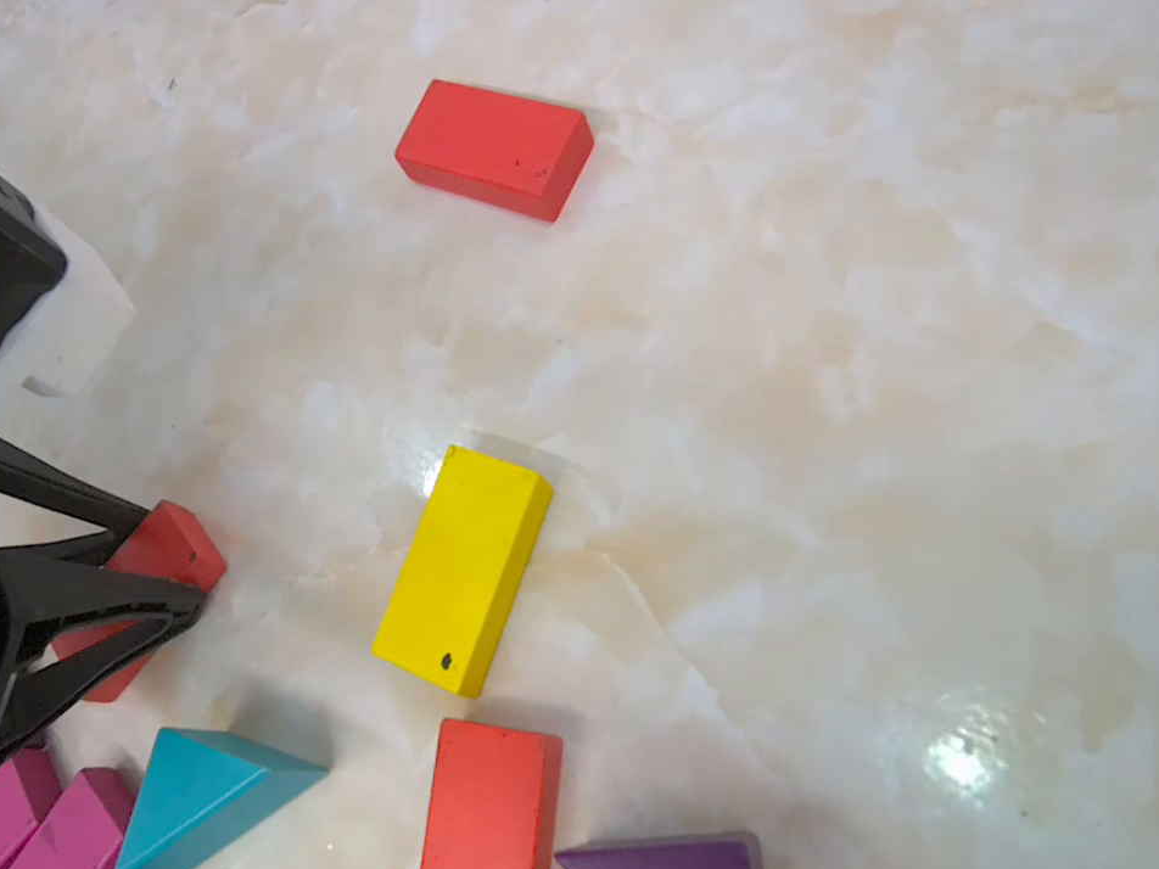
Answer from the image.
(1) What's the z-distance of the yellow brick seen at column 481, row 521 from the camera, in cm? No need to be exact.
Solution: 23
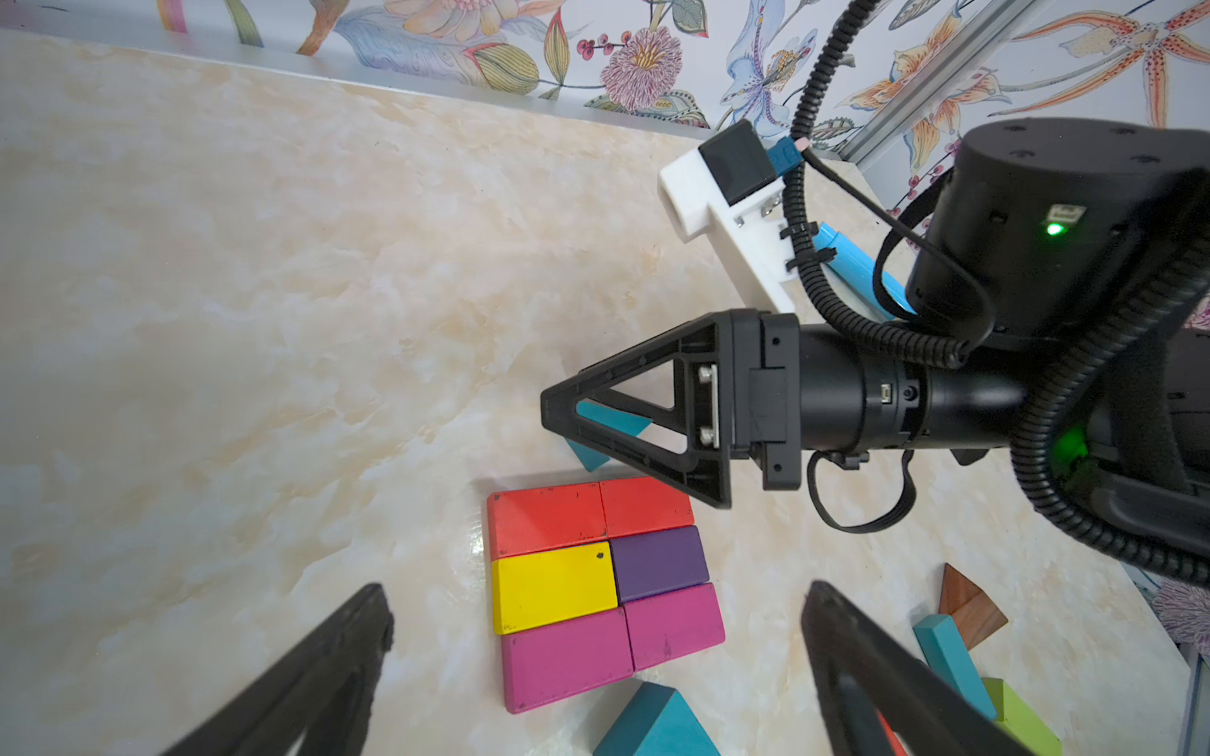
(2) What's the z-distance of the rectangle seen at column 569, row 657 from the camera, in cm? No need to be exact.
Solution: 20
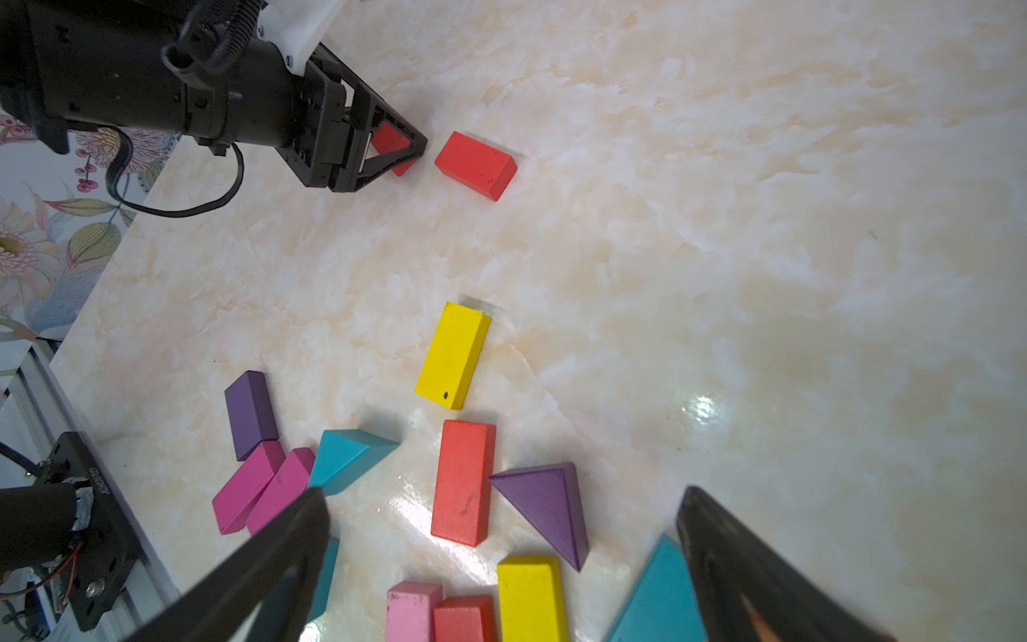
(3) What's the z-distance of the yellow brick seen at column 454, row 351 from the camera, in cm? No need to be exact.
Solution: 23
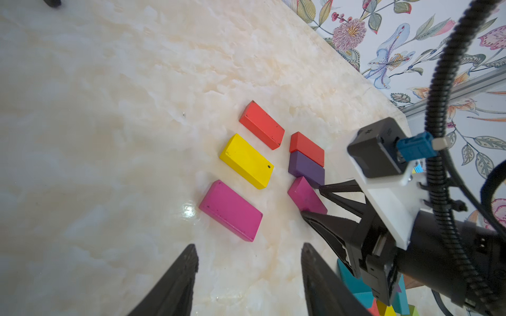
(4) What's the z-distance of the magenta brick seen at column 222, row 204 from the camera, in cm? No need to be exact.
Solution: 16
